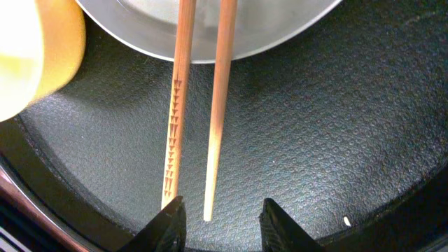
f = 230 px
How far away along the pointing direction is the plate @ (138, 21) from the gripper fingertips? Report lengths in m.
about 0.080 m

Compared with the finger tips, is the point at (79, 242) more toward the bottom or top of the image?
bottom

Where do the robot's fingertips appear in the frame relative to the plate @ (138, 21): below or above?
below

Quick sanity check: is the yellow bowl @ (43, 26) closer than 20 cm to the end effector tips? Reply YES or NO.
YES

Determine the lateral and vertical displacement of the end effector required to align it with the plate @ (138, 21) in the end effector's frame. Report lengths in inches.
left by 2.0 in, then up by 2.8 in

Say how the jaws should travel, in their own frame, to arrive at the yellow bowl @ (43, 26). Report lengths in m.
left by 0.091 m, then up by 0.069 m, then forward by 0.052 m

